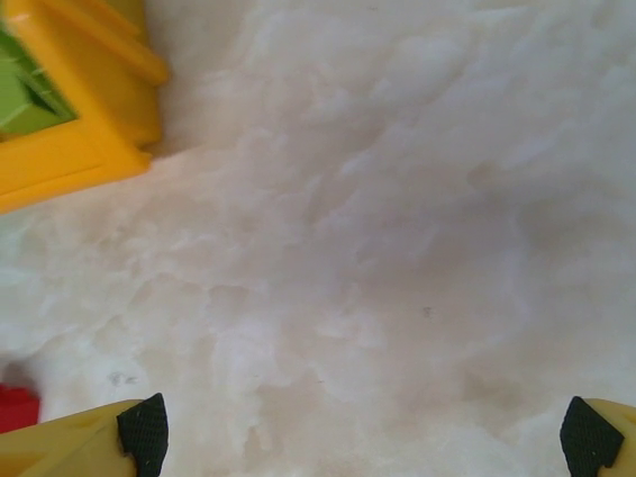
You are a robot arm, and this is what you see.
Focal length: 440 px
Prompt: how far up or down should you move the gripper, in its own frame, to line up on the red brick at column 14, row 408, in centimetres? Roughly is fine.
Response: Down: 9 cm

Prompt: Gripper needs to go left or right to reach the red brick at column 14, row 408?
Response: Left

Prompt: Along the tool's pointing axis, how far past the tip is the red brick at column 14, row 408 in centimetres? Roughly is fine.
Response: Around 9 cm

